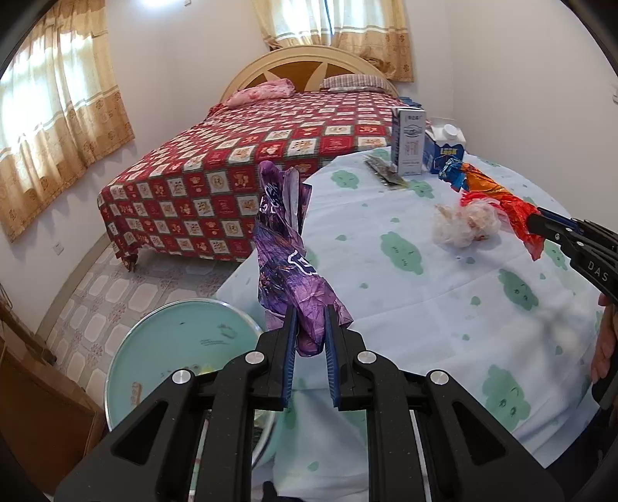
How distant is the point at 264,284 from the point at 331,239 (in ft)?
0.533

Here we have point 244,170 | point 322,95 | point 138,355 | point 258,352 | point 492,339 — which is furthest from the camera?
point 322,95

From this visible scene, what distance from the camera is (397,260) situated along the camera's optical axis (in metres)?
0.258

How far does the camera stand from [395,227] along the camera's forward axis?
302 mm

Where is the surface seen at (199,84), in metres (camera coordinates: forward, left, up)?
(2.102, 1.324, 2.038)

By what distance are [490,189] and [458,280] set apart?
106 millimetres

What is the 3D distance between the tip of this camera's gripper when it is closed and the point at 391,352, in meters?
0.092

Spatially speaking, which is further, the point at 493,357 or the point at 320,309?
the point at 493,357

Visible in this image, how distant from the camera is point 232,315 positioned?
0.821 feet

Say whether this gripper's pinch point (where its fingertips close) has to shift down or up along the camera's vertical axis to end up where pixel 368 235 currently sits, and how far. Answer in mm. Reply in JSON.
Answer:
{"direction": "up", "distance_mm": 58}

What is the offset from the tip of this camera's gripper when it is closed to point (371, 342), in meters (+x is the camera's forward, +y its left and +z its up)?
(0.054, -0.052, -0.039)

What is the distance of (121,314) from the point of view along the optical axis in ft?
3.298

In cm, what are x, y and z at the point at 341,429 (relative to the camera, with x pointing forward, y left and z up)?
(15.8, -2.6, -14.7)

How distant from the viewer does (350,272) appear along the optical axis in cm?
24.8

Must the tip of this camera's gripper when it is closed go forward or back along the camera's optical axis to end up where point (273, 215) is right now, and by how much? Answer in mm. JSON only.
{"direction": "forward", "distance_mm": 35}

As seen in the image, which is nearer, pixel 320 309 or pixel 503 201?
pixel 320 309

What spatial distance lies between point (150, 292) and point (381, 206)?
1287 mm

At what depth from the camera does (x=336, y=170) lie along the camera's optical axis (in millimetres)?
430

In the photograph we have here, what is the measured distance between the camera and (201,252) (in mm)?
1001

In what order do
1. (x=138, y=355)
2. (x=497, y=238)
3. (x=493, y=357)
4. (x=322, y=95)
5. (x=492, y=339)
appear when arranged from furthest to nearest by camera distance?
(x=322, y=95) > (x=497, y=238) > (x=138, y=355) > (x=492, y=339) > (x=493, y=357)

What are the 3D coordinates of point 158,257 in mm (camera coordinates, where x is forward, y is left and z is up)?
(1308, 963, -23)

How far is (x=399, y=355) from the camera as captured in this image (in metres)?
0.171

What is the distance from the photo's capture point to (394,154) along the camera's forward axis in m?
0.401

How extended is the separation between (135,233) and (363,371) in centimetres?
134.8

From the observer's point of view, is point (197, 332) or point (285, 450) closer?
point (285, 450)

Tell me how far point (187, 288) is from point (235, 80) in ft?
7.632

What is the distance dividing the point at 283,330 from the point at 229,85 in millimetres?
2919
